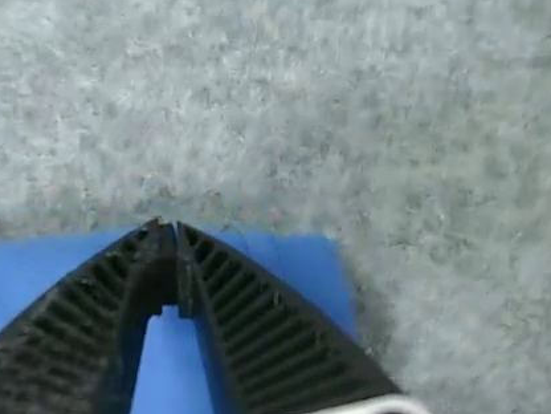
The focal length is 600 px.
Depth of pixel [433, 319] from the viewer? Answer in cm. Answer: 17.8 cm, roughly.
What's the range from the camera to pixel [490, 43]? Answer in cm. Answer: I'd estimate 17.1 cm.
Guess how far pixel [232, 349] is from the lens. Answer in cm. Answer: 9.7 cm or so.
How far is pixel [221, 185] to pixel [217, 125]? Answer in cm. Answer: About 1.7 cm.
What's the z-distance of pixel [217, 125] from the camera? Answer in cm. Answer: The camera is 17.0 cm from pixel [217, 125].
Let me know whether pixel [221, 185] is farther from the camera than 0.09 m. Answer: yep
